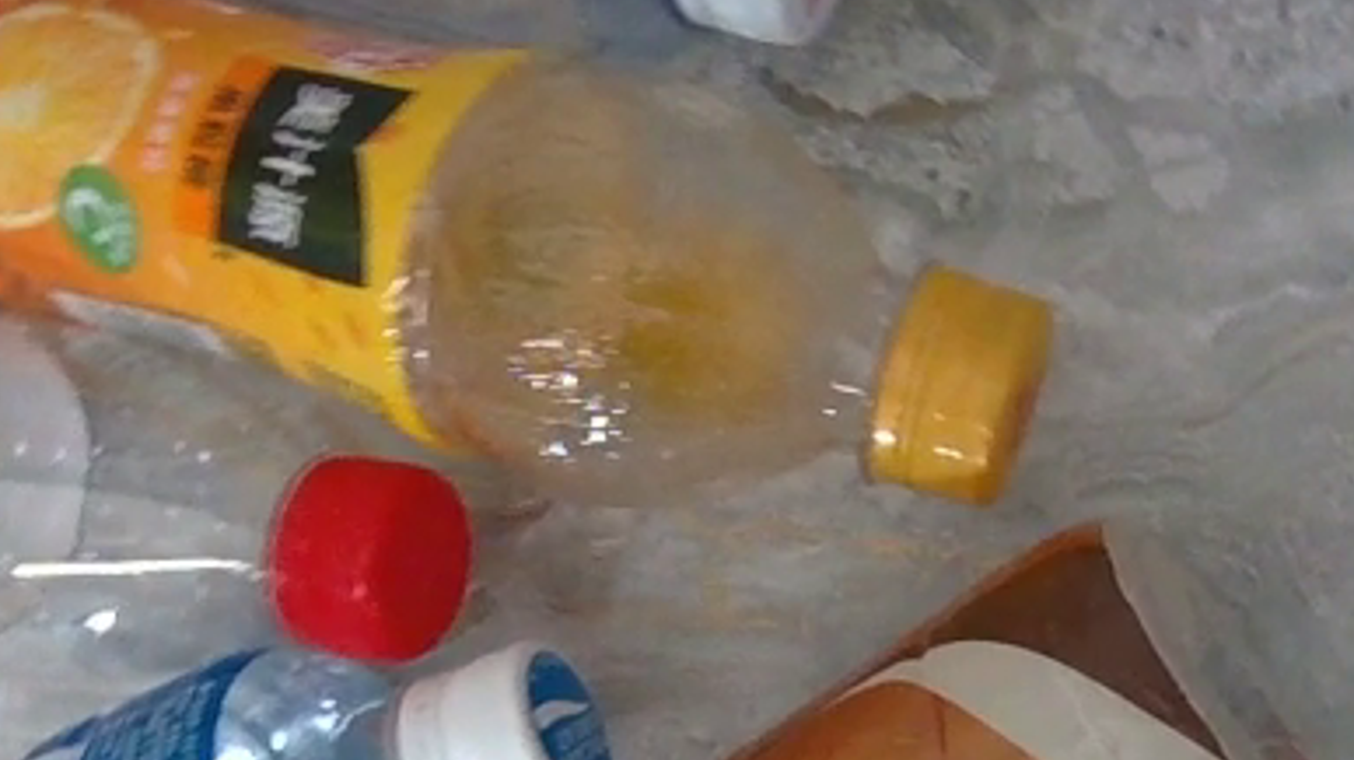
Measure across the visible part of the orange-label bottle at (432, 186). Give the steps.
Real size ≈ 5.2 cm
Endpoints: (374, 404), (469, 49)
Size in the image = √((469 − 374)² + (404 − 49)²) = 367 px
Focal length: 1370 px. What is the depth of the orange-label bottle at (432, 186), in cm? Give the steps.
Distance from the camera = focal length × real size ÷ size in the image = 1370 × 5.2 ÷ 367 = 19.4 cm
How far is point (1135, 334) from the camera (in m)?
0.213
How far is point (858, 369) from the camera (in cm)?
18.3
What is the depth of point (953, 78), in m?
0.224
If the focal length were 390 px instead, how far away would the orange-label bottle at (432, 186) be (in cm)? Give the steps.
Distance from the camera = focal length × real size ÷ size in the image = 390 × 5.2 ÷ 367 = 5.5 cm
